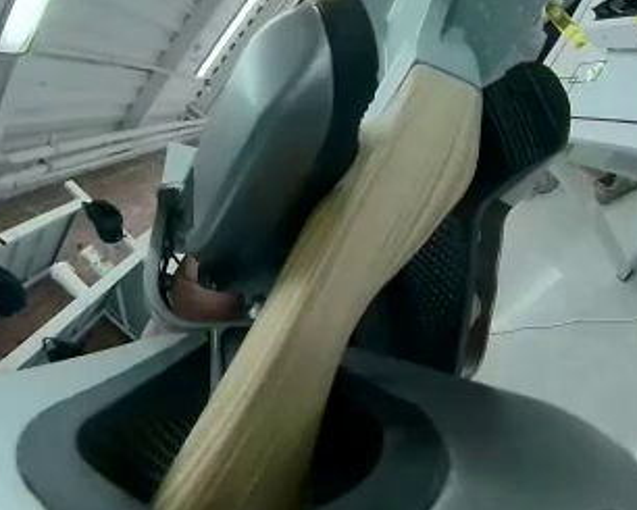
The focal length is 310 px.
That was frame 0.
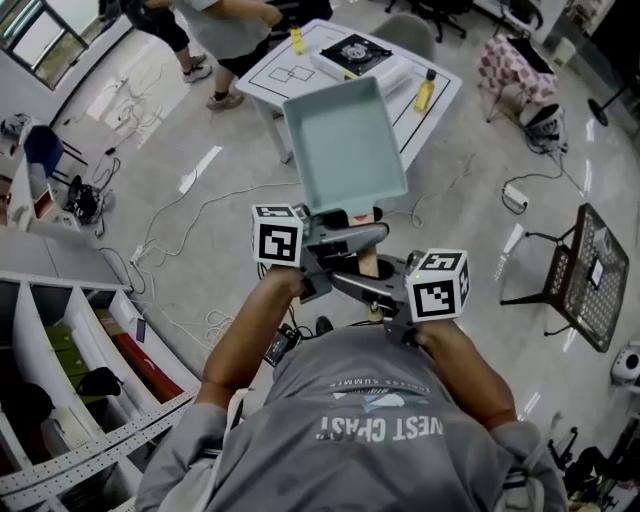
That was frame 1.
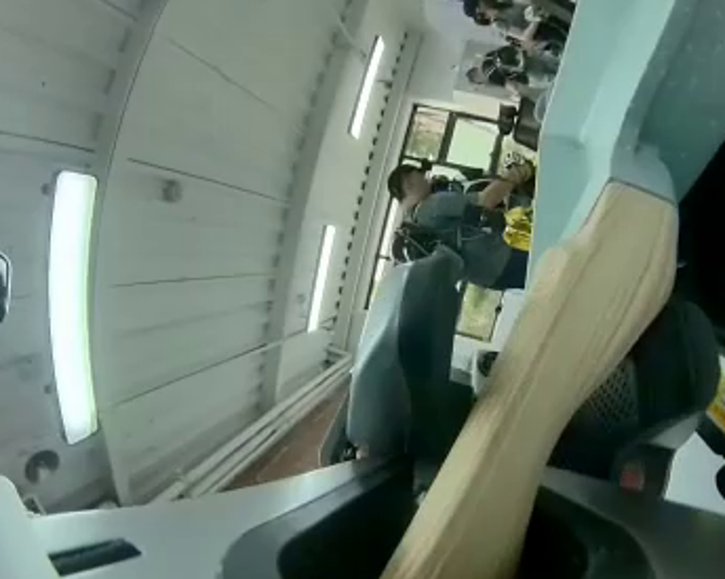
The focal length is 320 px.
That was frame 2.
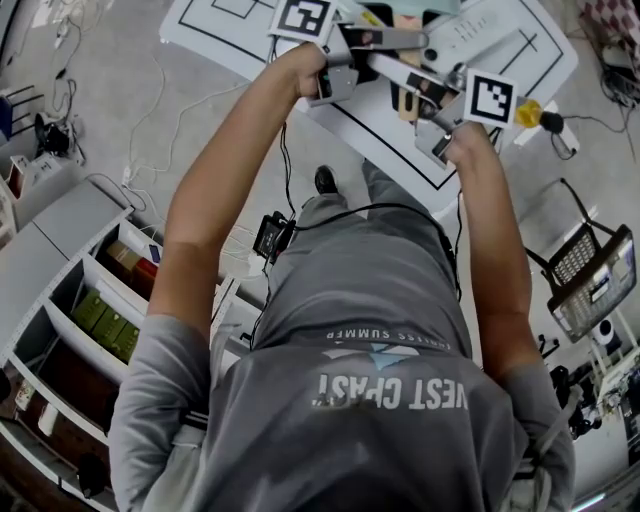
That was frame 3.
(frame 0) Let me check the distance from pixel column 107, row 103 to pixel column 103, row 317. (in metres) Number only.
2.10
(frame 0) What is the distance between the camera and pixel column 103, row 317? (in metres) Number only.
1.68
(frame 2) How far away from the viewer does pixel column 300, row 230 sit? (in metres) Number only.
3.16
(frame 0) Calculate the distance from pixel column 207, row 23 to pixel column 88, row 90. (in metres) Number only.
1.40
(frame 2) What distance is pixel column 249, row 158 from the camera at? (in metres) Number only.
2.51
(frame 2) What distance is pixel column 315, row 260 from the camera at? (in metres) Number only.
3.88
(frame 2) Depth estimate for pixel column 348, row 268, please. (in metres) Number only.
4.89
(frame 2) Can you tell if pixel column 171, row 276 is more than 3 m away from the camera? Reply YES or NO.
NO
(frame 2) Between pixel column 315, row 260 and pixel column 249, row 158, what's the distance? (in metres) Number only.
1.58
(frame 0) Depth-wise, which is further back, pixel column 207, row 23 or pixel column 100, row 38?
pixel column 207, row 23
